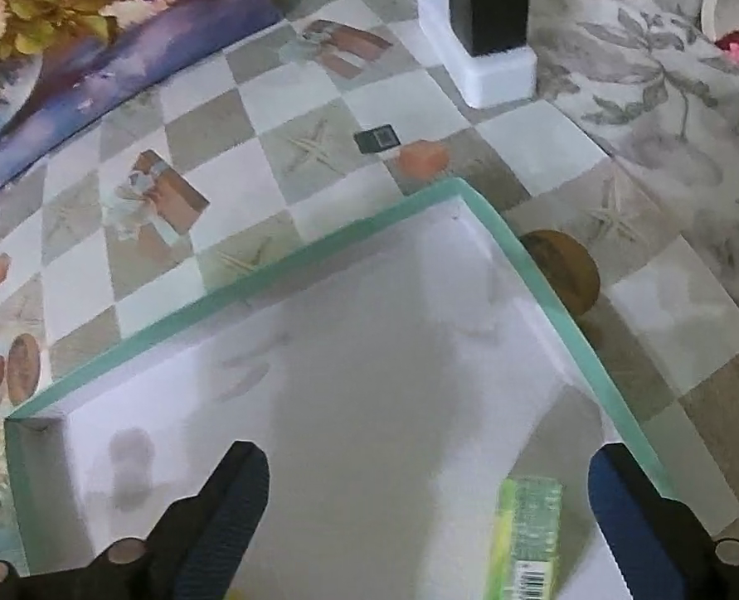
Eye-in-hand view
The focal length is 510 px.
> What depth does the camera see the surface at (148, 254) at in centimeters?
30.1 centimetres
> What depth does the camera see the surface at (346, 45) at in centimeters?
35.5 centimetres
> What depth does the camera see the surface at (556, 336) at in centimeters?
22.3 centimetres
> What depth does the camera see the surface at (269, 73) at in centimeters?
35.7 centimetres
